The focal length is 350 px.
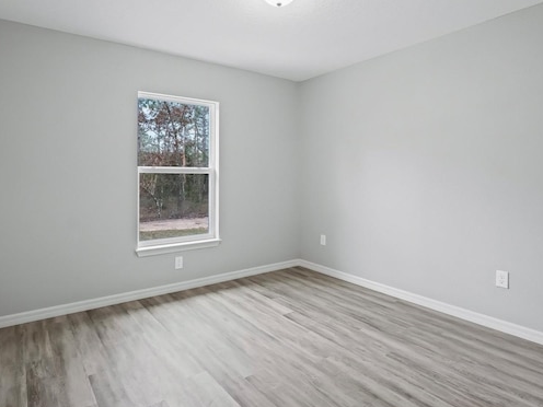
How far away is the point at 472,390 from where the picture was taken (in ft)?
7.01

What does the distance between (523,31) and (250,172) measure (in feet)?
9.40

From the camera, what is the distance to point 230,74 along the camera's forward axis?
4092 millimetres

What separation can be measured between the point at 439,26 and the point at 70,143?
11.1 feet

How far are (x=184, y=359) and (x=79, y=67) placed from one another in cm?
264

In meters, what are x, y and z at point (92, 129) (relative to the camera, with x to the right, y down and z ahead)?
(-1.65, -0.68, 3.17)

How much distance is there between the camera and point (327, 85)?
434 centimetres

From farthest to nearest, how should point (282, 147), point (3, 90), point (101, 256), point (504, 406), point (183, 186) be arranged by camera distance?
point (282, 147) → point (183, 186) → point (101, 256) → point (3, 90) → point (504, 406)

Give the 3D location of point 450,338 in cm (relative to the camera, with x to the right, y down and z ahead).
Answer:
(136, 103, 280)

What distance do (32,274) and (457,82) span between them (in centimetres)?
402

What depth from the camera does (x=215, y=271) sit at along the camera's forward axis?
4.10 metres

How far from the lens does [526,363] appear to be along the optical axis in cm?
244

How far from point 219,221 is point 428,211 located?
2200 mm

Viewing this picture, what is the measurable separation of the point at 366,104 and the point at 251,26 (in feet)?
5.22

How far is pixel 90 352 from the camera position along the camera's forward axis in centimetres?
245

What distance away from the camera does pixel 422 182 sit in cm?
345

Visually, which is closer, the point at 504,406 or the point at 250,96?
the point at 504,406

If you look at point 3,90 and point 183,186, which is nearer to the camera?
point 3,90

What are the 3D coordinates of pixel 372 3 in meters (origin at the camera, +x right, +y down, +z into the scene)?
(0.74, -1.48, 2.59)

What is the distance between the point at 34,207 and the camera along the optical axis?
2.91 m

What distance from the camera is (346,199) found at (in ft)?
13.8

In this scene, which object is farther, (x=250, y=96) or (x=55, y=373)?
(x=250, y=96)

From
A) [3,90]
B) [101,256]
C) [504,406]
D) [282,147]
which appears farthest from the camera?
[282,147]
